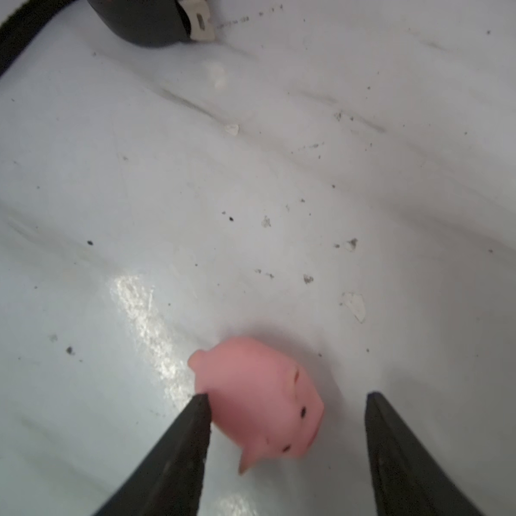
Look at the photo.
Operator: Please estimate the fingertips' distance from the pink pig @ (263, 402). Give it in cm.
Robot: Approx. 0.7 cm
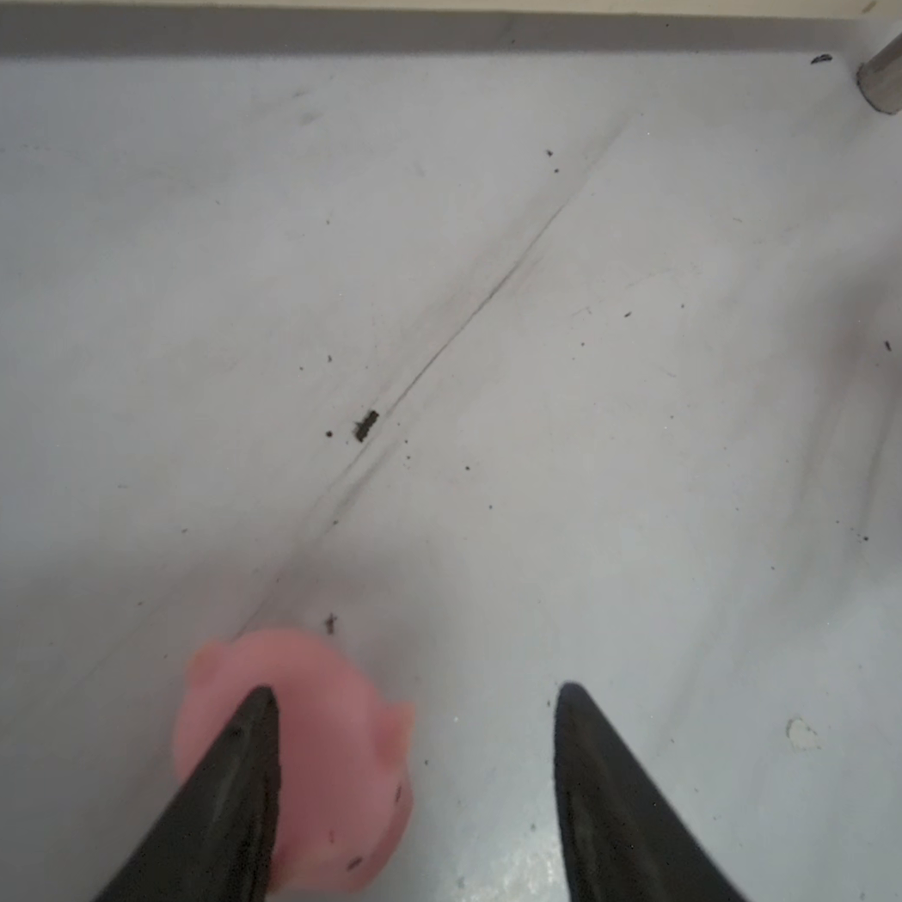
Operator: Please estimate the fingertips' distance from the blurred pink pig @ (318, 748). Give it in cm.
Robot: Approx. 1.7 cm
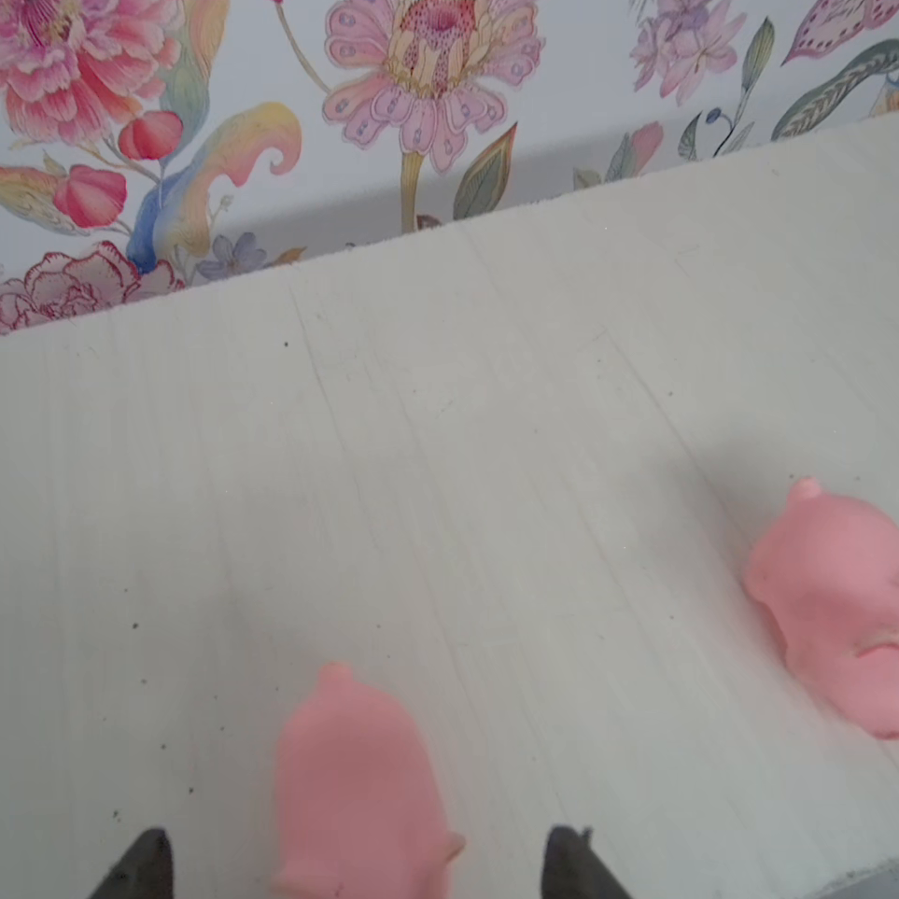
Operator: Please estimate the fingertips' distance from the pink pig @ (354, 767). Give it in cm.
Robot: Approx. 1.9 cm
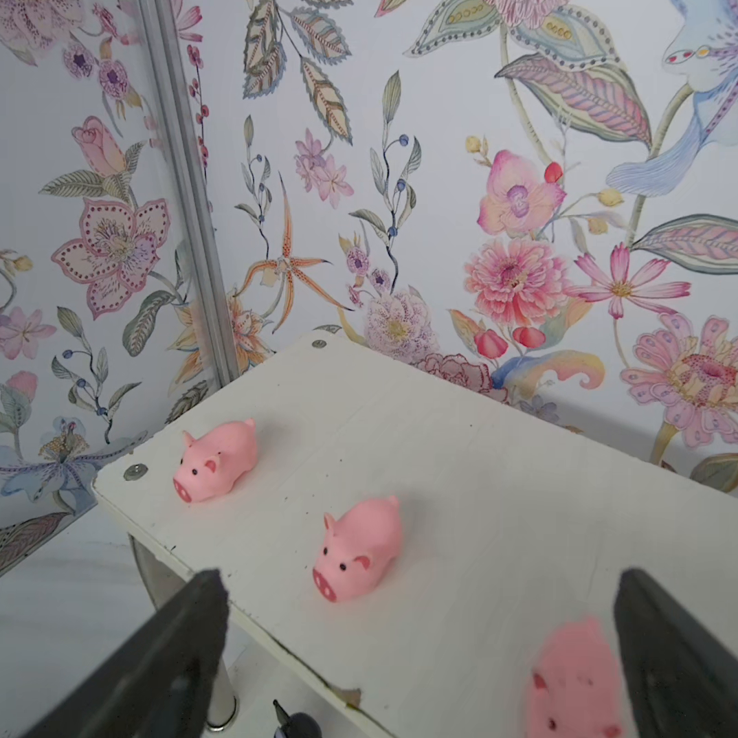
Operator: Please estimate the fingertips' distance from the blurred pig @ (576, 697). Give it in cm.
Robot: Approx. 11.6 cm
